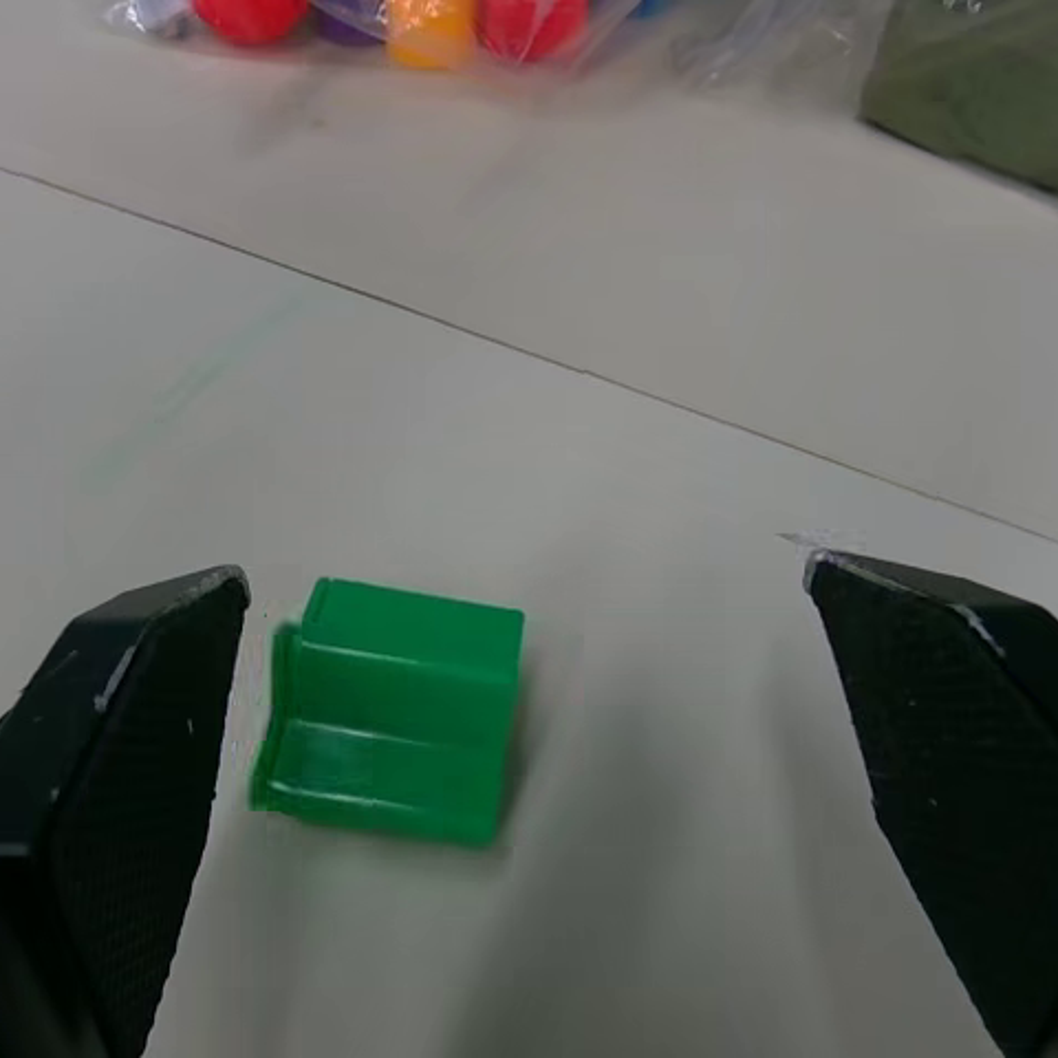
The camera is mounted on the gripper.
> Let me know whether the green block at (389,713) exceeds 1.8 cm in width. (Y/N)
Y.
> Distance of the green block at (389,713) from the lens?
11.2 cm.
